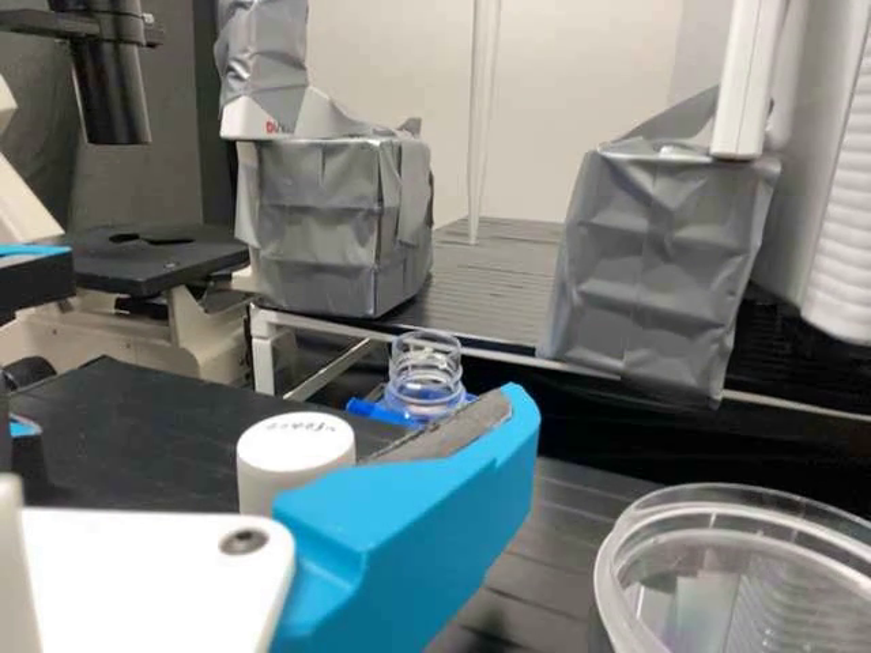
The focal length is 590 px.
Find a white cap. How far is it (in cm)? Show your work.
Pixel: (291, 448)
Opposite edges: (238, 484), (343, 421)
Span in the image = sqrt((343 - 238)**2 + (484 - 421)**2) = 122 px
Real span ~ 3.9 cm
Depth = focal length * real span / span in the image = 590 * 3.9 / 122 = 18.9 cm
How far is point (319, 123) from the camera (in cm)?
40.5
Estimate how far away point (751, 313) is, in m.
0.422
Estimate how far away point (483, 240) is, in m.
0.694
